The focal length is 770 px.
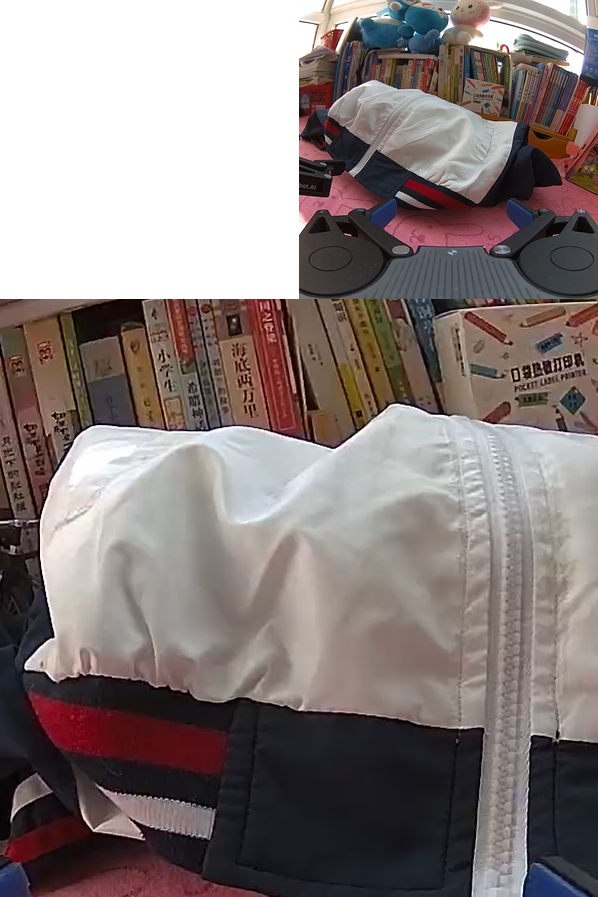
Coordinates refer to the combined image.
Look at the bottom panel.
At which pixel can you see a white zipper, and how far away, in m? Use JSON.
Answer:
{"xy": [511, 673], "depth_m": 0.205}

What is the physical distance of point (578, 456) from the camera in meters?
0.25

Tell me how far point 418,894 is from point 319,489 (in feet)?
0.38

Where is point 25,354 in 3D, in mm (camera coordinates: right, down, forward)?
(-181, -166, 474)

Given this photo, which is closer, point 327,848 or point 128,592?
point 327,848

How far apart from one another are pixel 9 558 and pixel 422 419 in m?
0.32

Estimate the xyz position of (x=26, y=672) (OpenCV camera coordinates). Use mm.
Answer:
(-80, 21, 215)

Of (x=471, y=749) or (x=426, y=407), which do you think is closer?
(x=471, y=749)

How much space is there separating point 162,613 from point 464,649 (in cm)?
8.3

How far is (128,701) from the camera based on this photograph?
19.9 cm

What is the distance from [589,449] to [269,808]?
0.554 ft

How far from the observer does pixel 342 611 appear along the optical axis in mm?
204

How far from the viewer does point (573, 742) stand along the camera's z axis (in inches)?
7.70

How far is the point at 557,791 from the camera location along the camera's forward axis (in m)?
0.19

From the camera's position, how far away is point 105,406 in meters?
0.51

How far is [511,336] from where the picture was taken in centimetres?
46.8

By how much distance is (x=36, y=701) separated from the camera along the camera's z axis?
0.21m

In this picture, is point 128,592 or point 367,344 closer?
point 128,592
